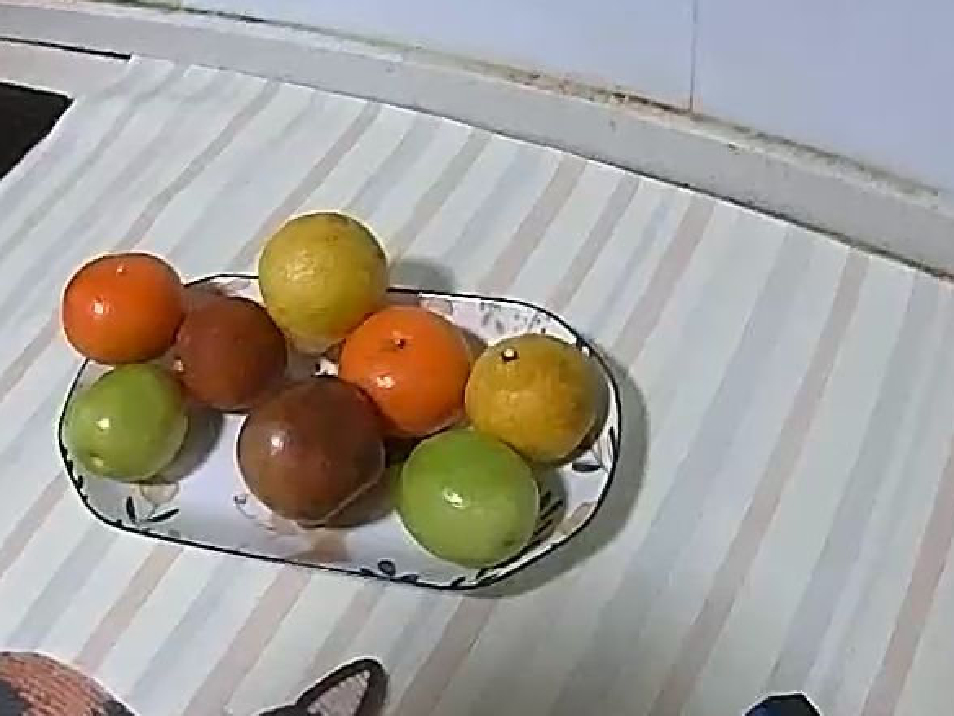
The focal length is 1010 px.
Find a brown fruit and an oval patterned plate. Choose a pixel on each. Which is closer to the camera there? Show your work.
Brown fruit: pixel (304, 442), depth: about 42.3 cm
Oval patterned plate: pixel (204, 508), depth: about 47.9 cm
Compare the depths: 42.3 < 47.9
Closer to the camera: brown fruit
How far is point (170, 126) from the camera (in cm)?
66.9
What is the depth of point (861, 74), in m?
0.434
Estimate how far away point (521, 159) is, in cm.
58.5
